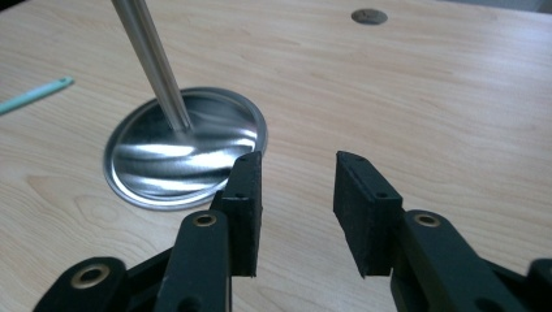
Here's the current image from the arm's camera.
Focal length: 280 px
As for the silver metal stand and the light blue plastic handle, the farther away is the light blue plastic handle.
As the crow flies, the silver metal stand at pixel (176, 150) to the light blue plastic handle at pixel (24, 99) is two hundred two millimetres.
